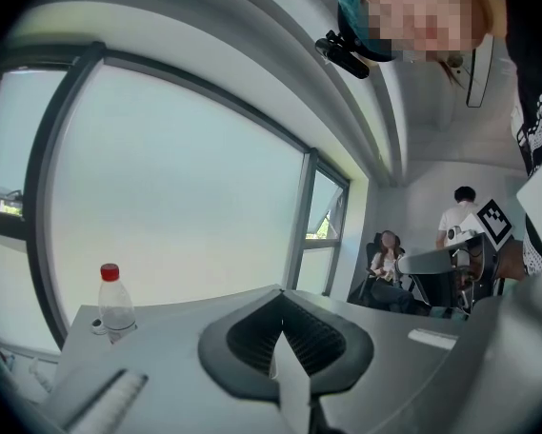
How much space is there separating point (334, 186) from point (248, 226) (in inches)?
56.83

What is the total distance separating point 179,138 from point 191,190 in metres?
0.29

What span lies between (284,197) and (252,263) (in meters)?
0.58

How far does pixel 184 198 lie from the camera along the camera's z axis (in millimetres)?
702

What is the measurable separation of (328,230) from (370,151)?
1170 mm

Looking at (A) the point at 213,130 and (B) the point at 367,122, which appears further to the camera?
(B) the point at 367,122

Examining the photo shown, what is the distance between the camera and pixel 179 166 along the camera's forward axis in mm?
665

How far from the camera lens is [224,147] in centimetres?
80.9

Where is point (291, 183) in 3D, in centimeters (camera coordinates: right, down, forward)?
(18.0, -29.6, 122.2)

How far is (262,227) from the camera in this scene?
1.06 meters

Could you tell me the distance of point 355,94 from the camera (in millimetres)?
679

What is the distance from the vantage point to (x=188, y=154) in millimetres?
683

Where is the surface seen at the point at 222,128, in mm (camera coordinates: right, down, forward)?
(-300, -540, 779)

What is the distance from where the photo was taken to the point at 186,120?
641 mm

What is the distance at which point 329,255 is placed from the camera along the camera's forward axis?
184.3 cm

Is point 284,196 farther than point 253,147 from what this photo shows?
Yes

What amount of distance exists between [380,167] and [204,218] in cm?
217.5

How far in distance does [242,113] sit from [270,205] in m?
0.67

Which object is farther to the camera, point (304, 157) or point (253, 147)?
point (304, 157)

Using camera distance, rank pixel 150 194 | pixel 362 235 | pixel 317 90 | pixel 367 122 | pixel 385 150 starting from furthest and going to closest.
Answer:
pixel 362 235 → pixel 385 150 → pixel 367 122 → pixel 317 90 → pixel 150 194

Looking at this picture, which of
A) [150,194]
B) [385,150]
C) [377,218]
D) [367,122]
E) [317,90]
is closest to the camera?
[150,194]

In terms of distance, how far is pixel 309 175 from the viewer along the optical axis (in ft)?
3.99

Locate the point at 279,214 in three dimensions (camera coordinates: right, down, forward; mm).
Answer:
(69, -20, 1161)
